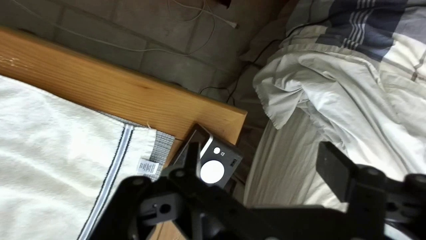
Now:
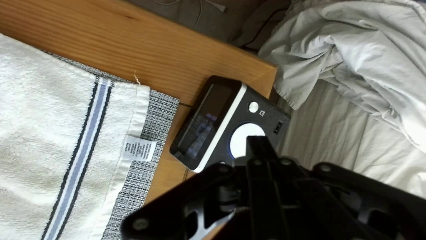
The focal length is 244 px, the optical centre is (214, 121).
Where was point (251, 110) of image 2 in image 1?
[215, 152]
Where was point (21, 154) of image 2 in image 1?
[81, 167]
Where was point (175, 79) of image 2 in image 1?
[173, 124]
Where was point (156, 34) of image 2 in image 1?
[162, 97]
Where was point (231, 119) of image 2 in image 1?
[202, 158]
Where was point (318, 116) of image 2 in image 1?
[295, 137]
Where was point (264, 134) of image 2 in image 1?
[223, 166]
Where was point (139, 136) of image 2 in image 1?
[148, 159]
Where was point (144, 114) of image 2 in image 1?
[152, 146]
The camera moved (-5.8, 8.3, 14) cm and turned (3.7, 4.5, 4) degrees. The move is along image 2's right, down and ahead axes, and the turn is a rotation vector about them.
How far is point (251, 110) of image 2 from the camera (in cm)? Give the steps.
Same point in image 1: (215, 152)
Lens distortion: small
Without the rotation = (215, 152) rotated by (-3.7, -4.5, -4) degrees = (198, 169)
Disparity in y = 169 - 110 = 59 px
Pixels from centre = 169 - 121 = 48 px
Depth = (focal length * move down - pixels from centre * move ahead) / disparity = (244 * 8.3 - 48 * 14) / 59 = (2025.2 - 672) / 59 = 1353.2 / 59 = 22.9 cm
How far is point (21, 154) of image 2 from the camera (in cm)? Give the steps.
Same point in image 1: (81, 167)
Lens distortion: small
Without the rotation = (81, 167) rotated by (-3.7, -4.5, -4) degrees = (57, 197)
Disparity in y = 197 - 154 = 43 px
Pixels from centre = 197 - 121 = 76 px
Depth = (focal length * move down - pixels from centre * move ahead) / disparity = (244 * 8.3 - 76 * 14) / 43 = (2025.2 - 1064) / 43 = 961.2 / 43 = 22.4 cm
